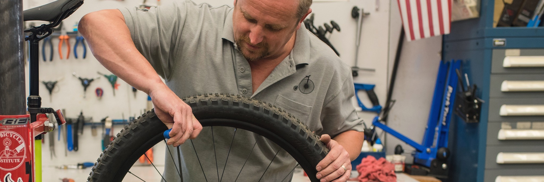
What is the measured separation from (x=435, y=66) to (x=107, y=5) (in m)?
2.20

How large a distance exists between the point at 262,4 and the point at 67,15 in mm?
382

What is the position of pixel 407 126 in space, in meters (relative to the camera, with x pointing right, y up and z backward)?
(0.95, -0.25, -2.71)

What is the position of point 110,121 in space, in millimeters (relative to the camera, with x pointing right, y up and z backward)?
(-1024, -192, -2457)

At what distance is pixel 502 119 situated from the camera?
7.11ft

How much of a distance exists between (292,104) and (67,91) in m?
2.01

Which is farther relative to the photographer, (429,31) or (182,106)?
(429,31)

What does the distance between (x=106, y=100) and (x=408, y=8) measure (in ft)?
6.44

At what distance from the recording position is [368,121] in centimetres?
268

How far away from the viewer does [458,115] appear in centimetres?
231

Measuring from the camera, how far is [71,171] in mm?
2398

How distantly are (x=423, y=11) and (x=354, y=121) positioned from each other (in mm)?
1439

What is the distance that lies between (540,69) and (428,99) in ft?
2.30

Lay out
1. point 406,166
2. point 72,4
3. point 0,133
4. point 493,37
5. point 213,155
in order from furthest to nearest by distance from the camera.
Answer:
point 406,166 > point 493,37 > point 213,155 > point 72,4 > point 0,133

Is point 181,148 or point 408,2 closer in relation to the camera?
point 181,148

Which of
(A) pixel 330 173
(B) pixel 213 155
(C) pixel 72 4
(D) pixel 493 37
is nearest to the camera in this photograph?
(C) pixel 72 4

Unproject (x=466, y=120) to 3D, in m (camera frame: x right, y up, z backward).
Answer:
(1.09, -0.17, -2.18)

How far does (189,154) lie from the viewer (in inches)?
39.4

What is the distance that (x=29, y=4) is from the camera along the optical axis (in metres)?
2.42

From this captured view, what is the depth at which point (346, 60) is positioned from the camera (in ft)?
8.60

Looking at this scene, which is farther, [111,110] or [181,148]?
[111,110]

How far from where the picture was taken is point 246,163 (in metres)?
1.00

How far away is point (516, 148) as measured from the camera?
2.20 meters
